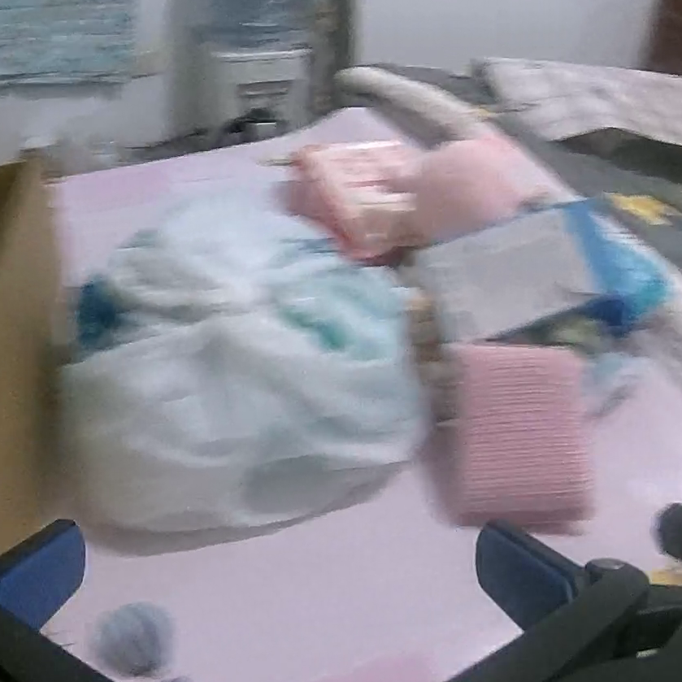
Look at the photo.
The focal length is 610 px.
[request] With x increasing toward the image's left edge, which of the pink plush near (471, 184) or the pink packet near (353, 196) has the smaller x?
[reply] The pink plush
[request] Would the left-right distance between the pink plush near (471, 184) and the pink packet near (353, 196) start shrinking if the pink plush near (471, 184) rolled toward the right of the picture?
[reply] No
